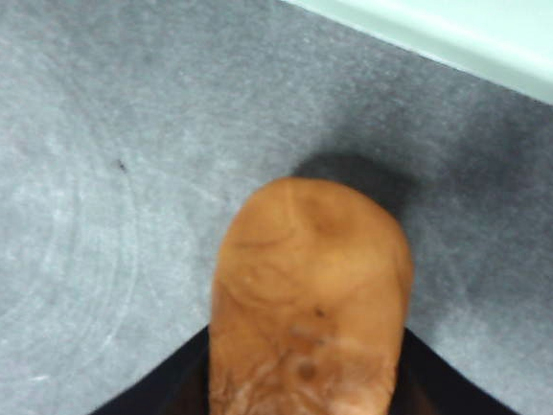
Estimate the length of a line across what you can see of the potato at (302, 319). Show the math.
True size ≈ 4.2 cm
Edge pixels: (211, 317), (405, 322)
Apparent size = √((405 − 211)² + (322 − 317)²) = 194 px
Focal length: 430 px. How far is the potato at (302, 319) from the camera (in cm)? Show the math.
Depth = focal length × true size / apparent size = 430 × 4.2 / 194 = 9.3 cm
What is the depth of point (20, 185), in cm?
15.8
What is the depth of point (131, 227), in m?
0.150
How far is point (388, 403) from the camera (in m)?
0.091
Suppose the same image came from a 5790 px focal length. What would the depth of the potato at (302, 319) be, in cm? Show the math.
Depth = focal length × true size / apparent size = 5790 × 4.2 / 194 = 125.4 cm
